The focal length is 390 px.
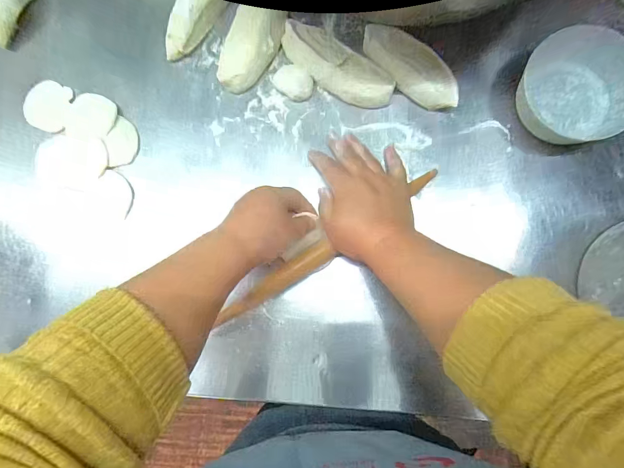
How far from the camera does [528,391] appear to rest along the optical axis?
0.218 meters

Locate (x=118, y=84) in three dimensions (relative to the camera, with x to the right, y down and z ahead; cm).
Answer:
(-23.1, -17.8, 46.3)

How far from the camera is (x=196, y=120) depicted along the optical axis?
0.455m

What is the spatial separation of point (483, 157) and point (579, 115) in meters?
0.106

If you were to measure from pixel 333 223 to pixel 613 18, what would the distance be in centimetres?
38.1

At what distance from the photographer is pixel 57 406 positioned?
191 mm

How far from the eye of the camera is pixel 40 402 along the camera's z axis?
188 millimetres

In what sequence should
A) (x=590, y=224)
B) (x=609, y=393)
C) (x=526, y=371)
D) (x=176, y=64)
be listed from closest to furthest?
(x=609, y=393)
(x=526, y=371)
(x=590, y=224)
(x=176, y=64)

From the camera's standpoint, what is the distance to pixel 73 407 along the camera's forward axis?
195 millimetres

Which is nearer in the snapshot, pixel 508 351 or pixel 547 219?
pixel 508 351

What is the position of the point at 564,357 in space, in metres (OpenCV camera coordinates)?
(0.136, 0.067, 0.209)

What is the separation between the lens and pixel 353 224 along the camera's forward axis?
1.222 ft

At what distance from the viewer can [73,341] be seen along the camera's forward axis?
21.6 centimetres

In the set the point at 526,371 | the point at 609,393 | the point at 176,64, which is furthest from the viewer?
the point at 176,64

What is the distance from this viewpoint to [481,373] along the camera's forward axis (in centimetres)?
24.9

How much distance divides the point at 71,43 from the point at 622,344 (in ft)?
1.996

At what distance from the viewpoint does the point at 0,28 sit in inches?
18.00

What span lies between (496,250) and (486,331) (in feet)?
0.651

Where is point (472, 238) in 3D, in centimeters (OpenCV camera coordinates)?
(17.7, 0.5, 42.7)

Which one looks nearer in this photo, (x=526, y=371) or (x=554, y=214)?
(x=526, y=371)

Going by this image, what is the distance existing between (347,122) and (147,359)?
1.057 feet

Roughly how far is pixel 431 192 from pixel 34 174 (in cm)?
46.2

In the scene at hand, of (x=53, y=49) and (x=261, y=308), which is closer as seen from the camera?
(x=261, y=308)
